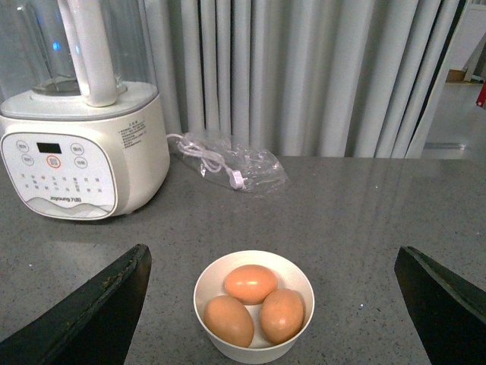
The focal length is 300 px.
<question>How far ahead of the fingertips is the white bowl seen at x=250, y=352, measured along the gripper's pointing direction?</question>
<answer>around 7.4cm</answer>
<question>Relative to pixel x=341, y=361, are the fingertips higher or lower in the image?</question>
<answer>higher</answer>
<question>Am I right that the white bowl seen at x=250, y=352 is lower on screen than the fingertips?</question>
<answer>yes</answer>
